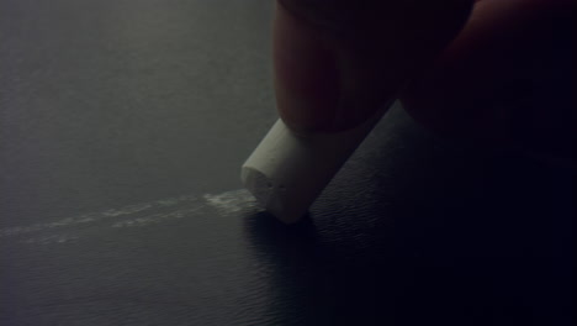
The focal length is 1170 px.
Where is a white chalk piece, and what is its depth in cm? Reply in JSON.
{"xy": [298, 167], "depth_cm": 16.5}
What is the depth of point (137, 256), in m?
0.16
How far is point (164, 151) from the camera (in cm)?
18.7
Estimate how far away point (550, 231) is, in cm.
16.5
